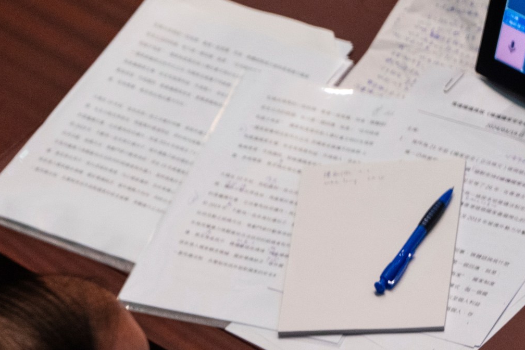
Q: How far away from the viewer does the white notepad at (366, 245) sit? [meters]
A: 1.433 meters.
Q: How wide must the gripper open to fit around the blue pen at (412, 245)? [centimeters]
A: 1.0 centimeters.
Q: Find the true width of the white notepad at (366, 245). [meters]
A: 0.161 meters.
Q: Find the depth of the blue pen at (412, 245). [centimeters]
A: 141.9 centimeters.
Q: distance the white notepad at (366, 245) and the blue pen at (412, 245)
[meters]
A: 0.041 meters.
